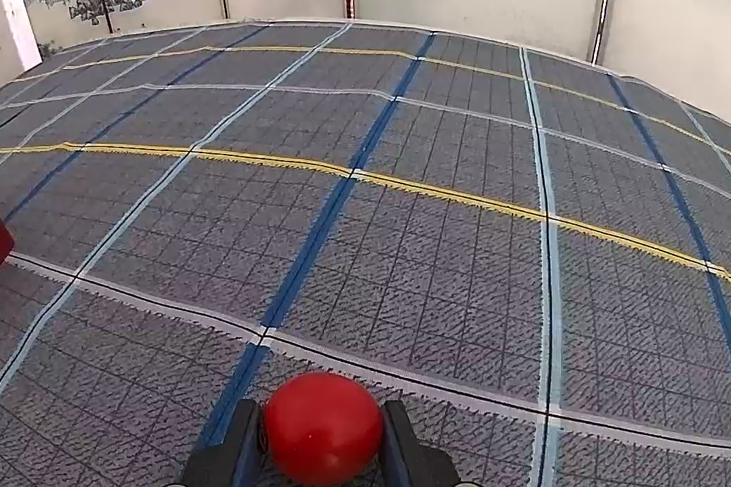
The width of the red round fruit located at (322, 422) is 2.9 centimetres.
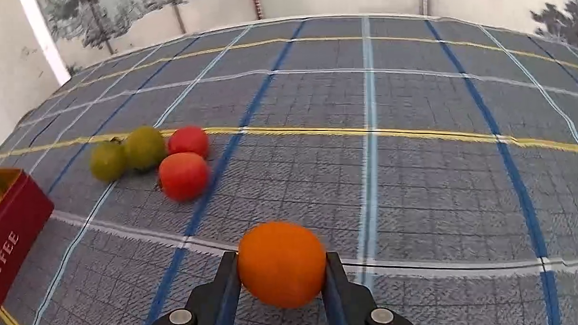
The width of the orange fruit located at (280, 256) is 3.3 centimetres.
